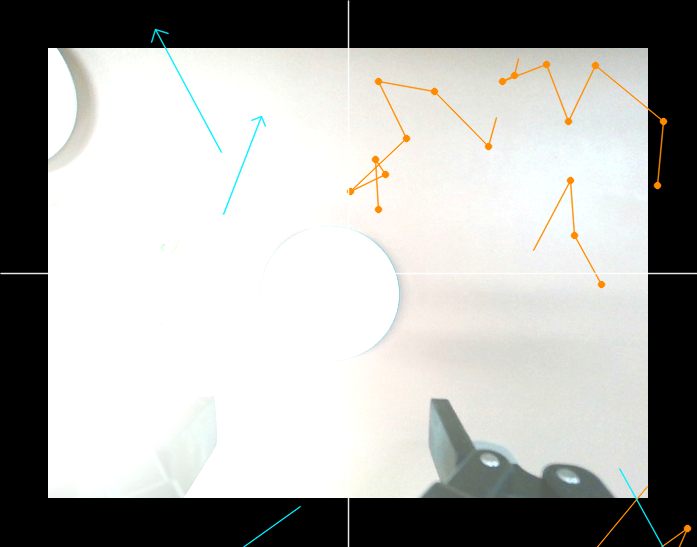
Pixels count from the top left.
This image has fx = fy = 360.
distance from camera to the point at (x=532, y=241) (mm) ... 533
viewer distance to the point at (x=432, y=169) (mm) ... 516
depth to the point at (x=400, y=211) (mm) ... 527
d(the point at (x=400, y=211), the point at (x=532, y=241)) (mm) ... 201
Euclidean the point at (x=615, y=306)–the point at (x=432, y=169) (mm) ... 352
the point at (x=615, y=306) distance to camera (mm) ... 550
